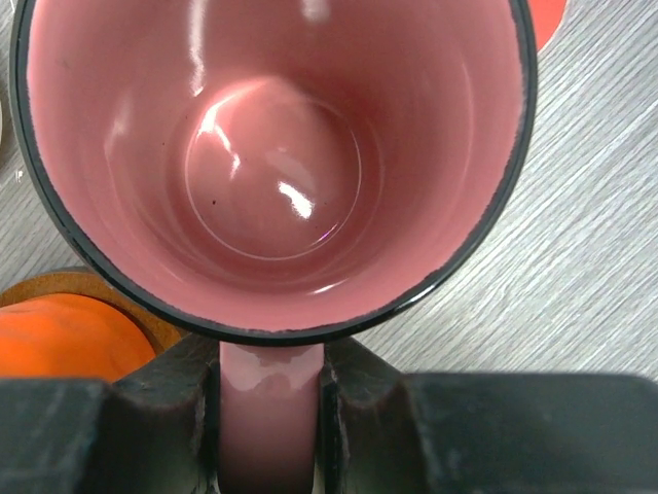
Prompt: depth check: the surface at (370, 356) vs the surface at (240, 165), which is farther
Tell me briefly.
Response: My answer is the surface at (240, 165).

Prompt: The surface at (343, 153) and the surface at (585, 220): how much farther off is the second one? Tell me briefly.
Response: Estimated 6.2 cm.

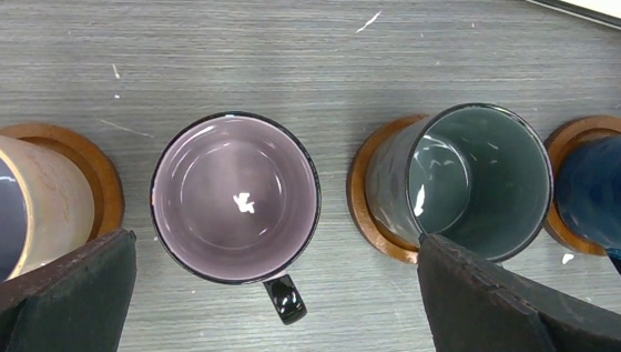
Prompt: depth check: the surface at (1, 339) vs the surface at (604, 219), which is farther
Tell me briefly.
Response: My answer is the surface at (604, 219).

